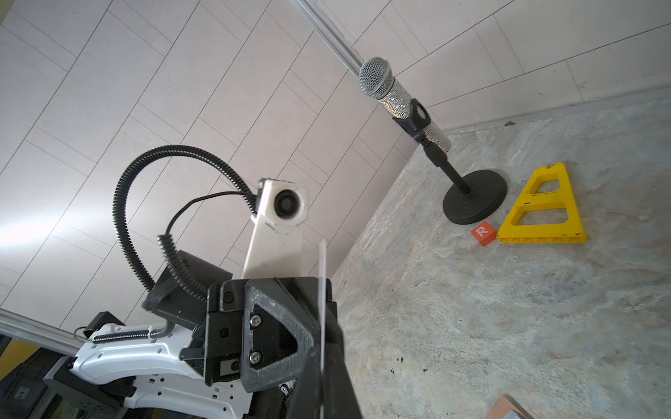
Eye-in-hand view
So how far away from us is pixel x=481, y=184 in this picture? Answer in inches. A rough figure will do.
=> Roughly 18 inches.
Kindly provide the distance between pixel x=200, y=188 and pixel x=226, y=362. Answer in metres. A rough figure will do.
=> Roughly 0.60 metres.
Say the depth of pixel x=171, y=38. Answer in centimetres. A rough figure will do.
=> Roughly 59 centimetres.
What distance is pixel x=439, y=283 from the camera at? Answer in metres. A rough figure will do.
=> Roughly 0.45 metres.
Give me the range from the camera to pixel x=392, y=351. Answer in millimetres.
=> Roughly 454 millimetres.
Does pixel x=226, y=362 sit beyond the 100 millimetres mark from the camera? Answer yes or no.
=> Yes.
